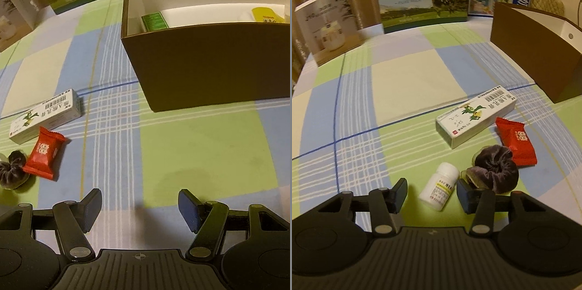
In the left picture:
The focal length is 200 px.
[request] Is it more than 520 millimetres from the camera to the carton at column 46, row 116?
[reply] no
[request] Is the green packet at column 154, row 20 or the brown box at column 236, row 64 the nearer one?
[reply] the brown box
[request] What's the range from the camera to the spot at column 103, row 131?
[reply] approx. 26.4 centimetres
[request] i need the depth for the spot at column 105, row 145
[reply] approx. 25.4 centimetres
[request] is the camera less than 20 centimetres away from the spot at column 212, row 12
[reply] no
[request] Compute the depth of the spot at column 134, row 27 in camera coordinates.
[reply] approx. 19.5 centimetres
